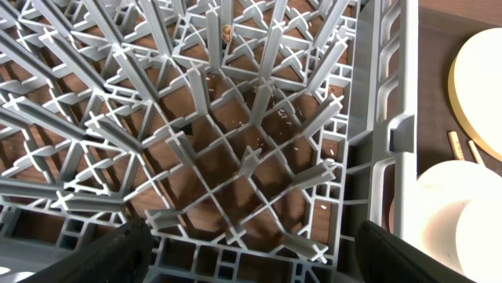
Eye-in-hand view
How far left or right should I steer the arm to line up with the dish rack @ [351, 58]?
Something like 11.4 cm right.
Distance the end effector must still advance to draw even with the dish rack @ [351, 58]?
It's 23.6 cm.
